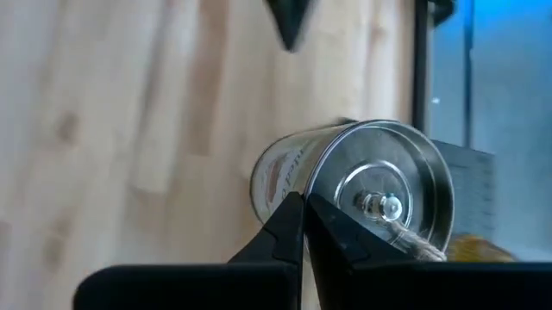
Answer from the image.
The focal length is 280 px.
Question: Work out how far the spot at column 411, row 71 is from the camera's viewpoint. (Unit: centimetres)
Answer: 48.4

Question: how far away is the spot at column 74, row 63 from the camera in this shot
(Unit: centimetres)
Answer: 30.2

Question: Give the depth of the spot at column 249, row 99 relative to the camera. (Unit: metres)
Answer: 0.371

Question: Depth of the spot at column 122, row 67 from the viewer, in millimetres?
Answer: 319

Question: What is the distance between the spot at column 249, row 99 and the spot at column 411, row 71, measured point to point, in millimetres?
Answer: 301

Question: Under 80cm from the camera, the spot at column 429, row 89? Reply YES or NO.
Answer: YES

